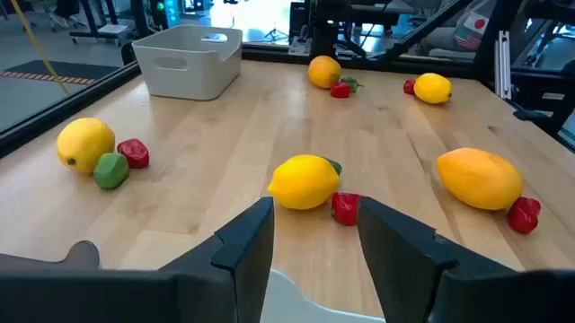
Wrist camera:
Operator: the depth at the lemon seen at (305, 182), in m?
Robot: 0.261 m.
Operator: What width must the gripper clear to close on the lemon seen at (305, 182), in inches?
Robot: 2.5 in.
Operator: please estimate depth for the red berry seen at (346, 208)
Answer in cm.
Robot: 26.5 cm.
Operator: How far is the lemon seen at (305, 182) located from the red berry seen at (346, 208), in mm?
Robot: 44 mm.
